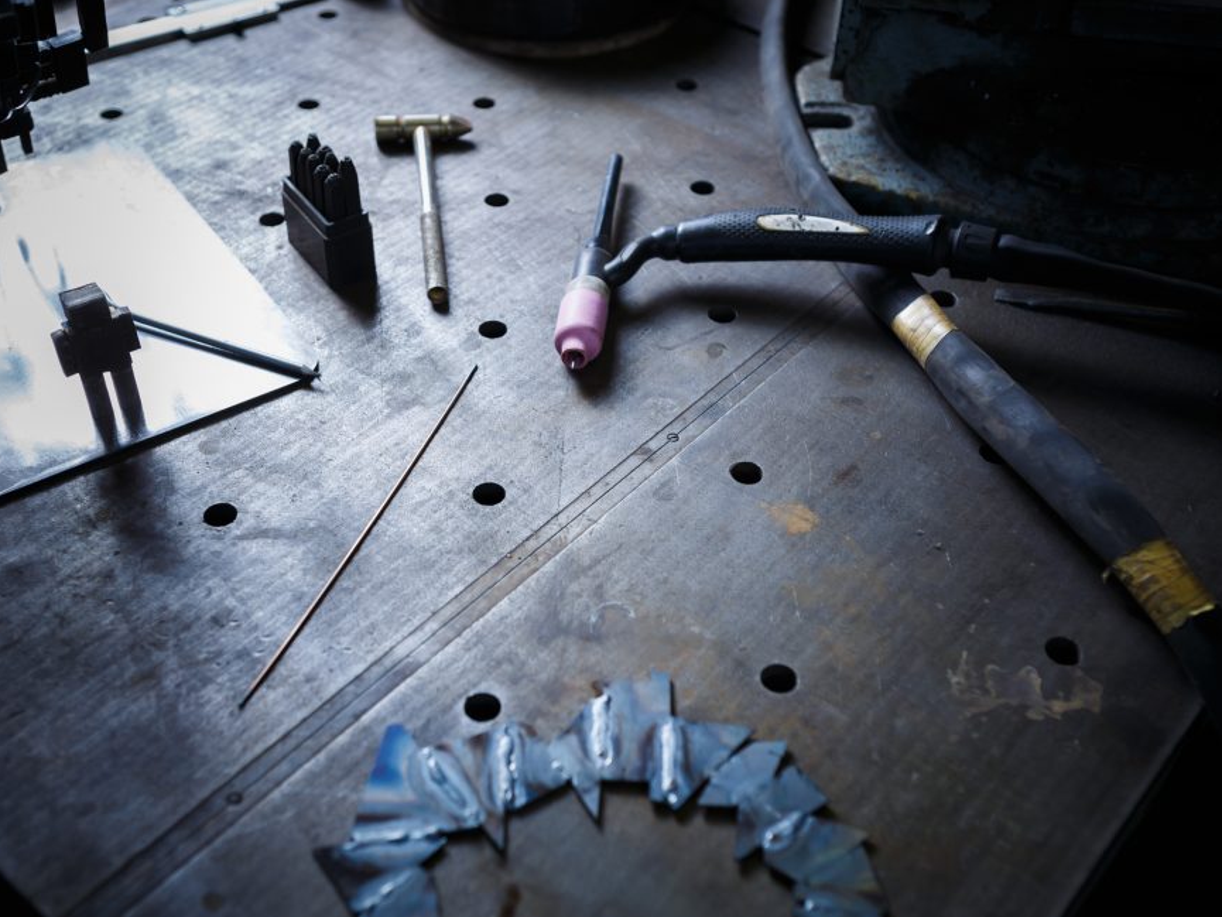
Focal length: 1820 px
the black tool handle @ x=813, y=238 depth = 0.806 m
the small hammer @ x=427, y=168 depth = 0.894 m
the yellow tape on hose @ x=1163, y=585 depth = 0.675 m
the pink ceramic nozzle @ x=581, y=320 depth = 0.785 m
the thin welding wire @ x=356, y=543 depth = 0.711 m
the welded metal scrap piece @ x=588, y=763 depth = 0.640 m
